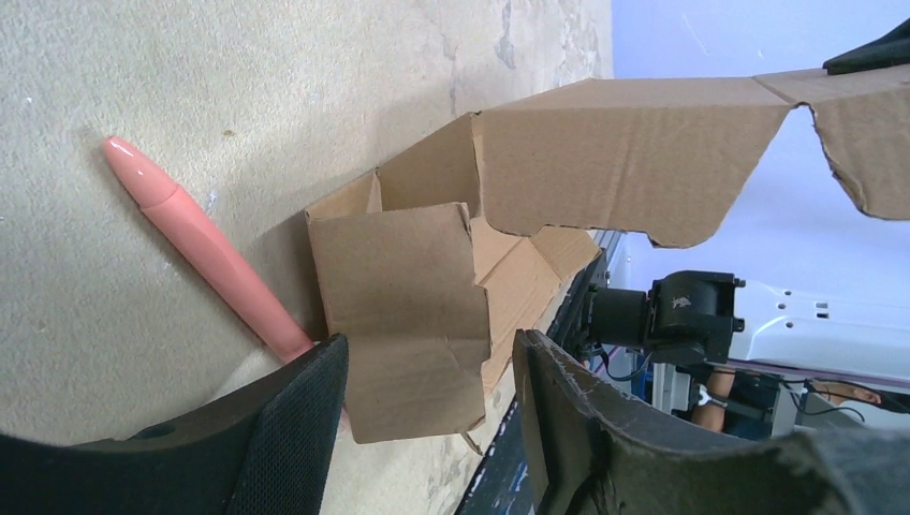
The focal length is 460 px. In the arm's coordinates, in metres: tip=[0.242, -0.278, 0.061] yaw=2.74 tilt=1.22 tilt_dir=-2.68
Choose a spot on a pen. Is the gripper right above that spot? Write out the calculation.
Pen: at (169, 206)
Where the gripper would land: (426, 334)
Offset right in the image: about -0.059 m
Offset up in the image: about 0.039 m
Image right, in the arm's axes = (cos(yaw), sin(yaw)) = (cos(2.74), sin(2.74)) = (-0.920, 0.391)
Image up, in the arm's axes = (-sin(yaw), cos(yaw)) = (-0.391, -0.920)
Move = offset right * image right + offset up * image up = -0.059 * (-0.920, 0.391) + 0.039 * (-0.391, -0.920) = (0.039, -0.059) m
New position = tip + move = (0.242, -0.278) + (0.039, -0.059) = (0.281, -0.337) m
Length of the move = sqrt(0.039^2 + (-0.059)^2) = 0.071 m
Lined up (within 0.02 m)? 0.071 >= 0.02, so no
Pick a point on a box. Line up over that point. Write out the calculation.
Box: at (450, 236)
Where the gripper would land: (426, 334)
Offset right in the image: about -0.003 m
Offset up in the image: about 0.032 m
Image right, in the arm's axes = (cos(yaw), sin(yaw)) = (cos(2.74), sin(2.74)) = (-0.920, 0.391)
Image up, in the arm's axes = (-sin(yaw), cos(yaw)) = (-0.391, -0.920)
Move = offset right * image right + offset up * image up = -0.003 * (-0.920, 0.391) + 0.032 * (-0.391, -0.920) = (-0.010, -0.031) m
New position = tip + move = (0.242, -0.278) + (-0.010, -0.031) = (0.232, -0.309) m
Length of the move = sqrt((-0.010)^2 + (-0.031)^2) = 0.033 m
Lined up to begin with (within 0.02 m)? 0.033 >= 0.02, so no
